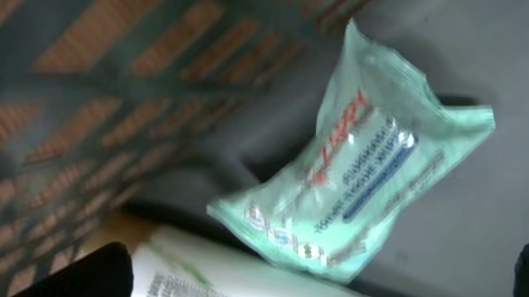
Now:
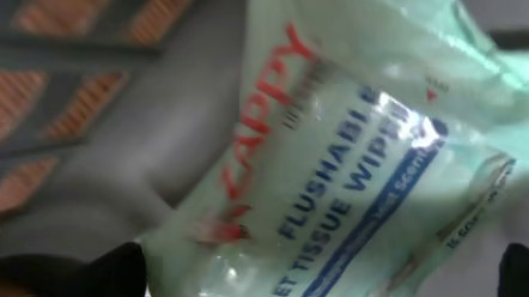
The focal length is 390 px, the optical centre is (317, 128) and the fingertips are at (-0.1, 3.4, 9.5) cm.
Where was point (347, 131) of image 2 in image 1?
[377, 138]
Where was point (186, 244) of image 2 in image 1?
[296, 183]
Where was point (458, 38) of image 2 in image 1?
[425, 99]
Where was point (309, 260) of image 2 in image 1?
[352, 196]
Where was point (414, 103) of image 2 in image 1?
[406, 127]
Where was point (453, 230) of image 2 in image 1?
[417, 185]
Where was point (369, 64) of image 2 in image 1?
[389, 108]
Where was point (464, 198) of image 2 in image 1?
[423, 170]
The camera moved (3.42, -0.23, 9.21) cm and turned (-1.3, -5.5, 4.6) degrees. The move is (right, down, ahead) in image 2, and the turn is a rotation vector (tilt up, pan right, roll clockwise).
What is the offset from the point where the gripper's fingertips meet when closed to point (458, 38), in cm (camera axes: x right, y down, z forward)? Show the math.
In image 1: (425, 99)
Lens distortion: small
Corrected for the turn = (425, 99) rotated by (1.3, 5.5, -4.6) degrees = (464, 79)
Disparity in y = 79 - 38 = 41 px
Pixels from centre = 79 - 128 = -49 px
Depth = (focal length × move down - pixels from centre × move ahead) / disparity = (390 × (-0.23) - (-49) × 9.21) / 41 = (-89.7 - (-451.29)) / 41 = 361.59 / 41 = 8.8 cm
Right of the camera = (x - centre x) × depth / focal length = (458 - 317) × 8.8 / 390 = 3.2 cm
Down from the camera = (y - centre y) × depth / focal length = (38 - 128) × 8.8 / 390 = -2.0 cm
From the fingertips = (right, down, depth) - fingertips = (3.2, -2.0, 8.8) - (-0.1, 3.4, 9.5) = (3.3, -5.4, -0.7) cm
Between the fingers? no
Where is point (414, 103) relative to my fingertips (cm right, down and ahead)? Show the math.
In image 1: (406, 127)
Lens distortion: small, but the point shifts too little to triangulate reliably
Estimated depth ≈ 7.7 cm
Right of the camera = (x - centre x) × depth / focal length = (414 - 317) × 7.7 / 390 = 1.9 cm
Down from the camera = (y - centre y) × depth / focal length = (103 - 128) × 7.7 / 390 = -0.5 cm
From the fingertips = (right, down, depth) - fingertips = (1.9, -0.5, 7.7) - (-0.1, 3.4, 9.5) = (2.0, -3.9, -1.8) cm
Between the fingers? no
